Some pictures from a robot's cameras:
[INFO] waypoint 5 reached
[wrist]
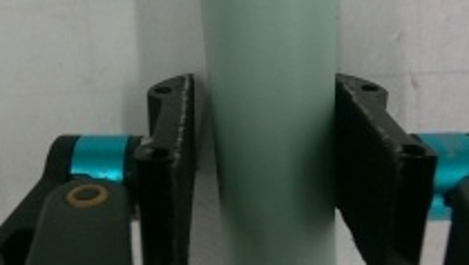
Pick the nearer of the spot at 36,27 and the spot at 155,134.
The spot at 155,134.
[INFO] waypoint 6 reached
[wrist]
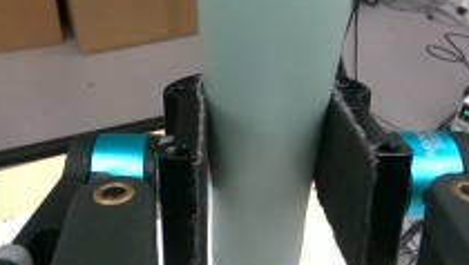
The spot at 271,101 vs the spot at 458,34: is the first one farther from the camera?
No.
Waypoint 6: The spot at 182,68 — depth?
187.6 cm.
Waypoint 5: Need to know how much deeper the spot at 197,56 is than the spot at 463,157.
2.9 cm.
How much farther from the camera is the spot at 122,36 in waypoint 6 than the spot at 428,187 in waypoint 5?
185.5 cm.
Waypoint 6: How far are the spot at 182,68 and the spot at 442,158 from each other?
182.9 cm.
